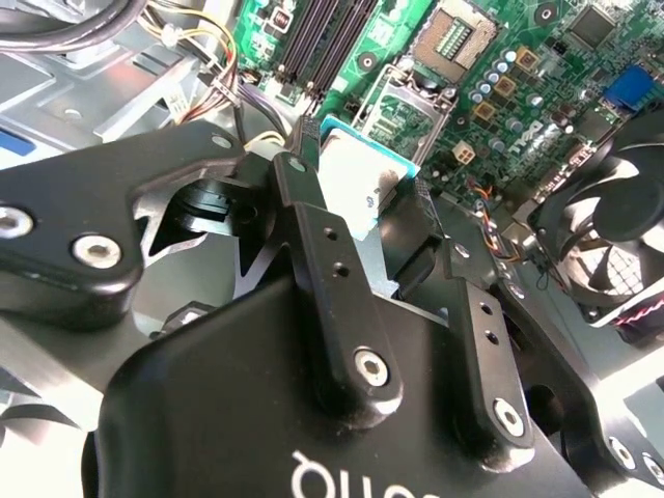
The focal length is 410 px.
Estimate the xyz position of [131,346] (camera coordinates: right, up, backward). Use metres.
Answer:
(-0.033, -0.017, -0.069)

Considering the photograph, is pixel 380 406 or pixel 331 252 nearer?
pixel 380 406

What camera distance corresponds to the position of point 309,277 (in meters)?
0.079

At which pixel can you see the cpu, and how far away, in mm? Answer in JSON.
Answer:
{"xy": [366, 171], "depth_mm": 149}

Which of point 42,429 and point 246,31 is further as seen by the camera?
point 42,429

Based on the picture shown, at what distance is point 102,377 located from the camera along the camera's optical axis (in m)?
0.063

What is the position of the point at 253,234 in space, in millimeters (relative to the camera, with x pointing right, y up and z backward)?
(-21, 3, -115)

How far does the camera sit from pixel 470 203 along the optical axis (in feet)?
1.044

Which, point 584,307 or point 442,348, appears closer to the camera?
point 442,348

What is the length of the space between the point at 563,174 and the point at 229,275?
247mm

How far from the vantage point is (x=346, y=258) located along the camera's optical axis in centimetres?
8.8

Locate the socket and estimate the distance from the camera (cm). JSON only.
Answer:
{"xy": [454, 40], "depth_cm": 24.5}

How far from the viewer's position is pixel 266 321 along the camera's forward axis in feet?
0.242

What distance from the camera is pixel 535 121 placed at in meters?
0.274

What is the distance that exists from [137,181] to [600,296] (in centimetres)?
21.1

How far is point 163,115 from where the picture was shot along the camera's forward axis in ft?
0.901

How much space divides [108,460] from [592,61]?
308mm

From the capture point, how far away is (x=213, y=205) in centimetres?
10.9

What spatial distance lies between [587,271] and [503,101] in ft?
0.390
